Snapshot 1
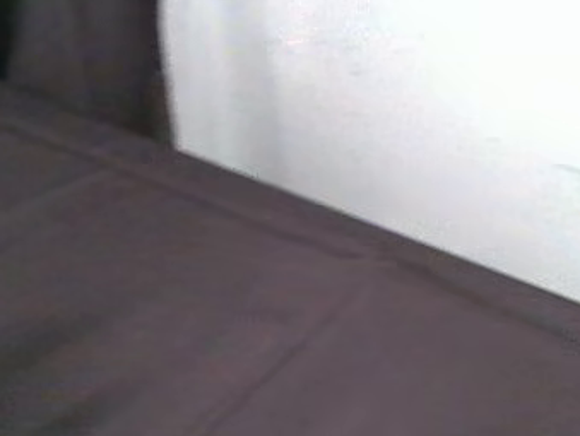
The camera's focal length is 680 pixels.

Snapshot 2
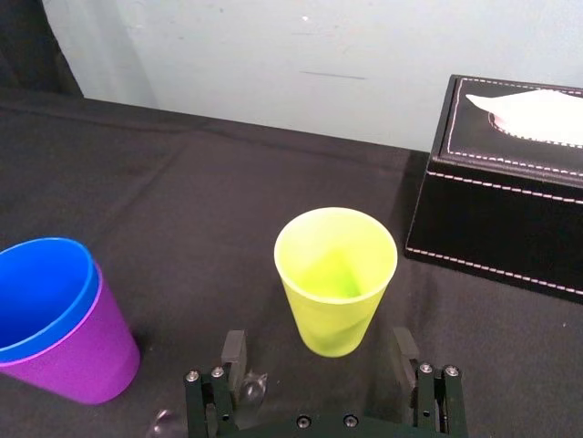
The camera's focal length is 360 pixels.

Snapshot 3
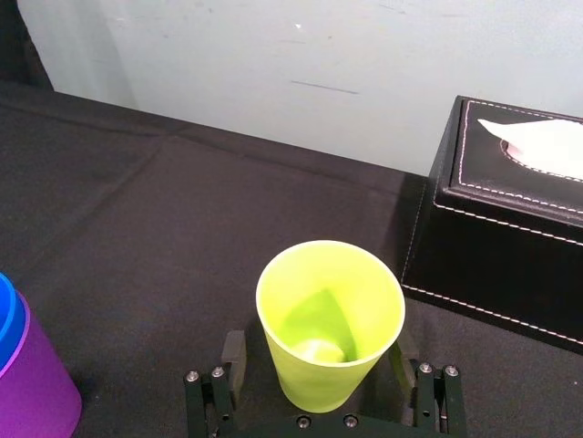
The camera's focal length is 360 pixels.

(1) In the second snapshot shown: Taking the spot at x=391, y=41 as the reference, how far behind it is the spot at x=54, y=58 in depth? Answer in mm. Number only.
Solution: 125
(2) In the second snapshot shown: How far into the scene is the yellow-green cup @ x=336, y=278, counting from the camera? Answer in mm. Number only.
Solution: 241
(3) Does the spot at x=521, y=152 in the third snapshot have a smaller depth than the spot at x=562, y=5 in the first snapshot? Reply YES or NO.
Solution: YES
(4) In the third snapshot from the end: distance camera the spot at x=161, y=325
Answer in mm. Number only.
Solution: 415
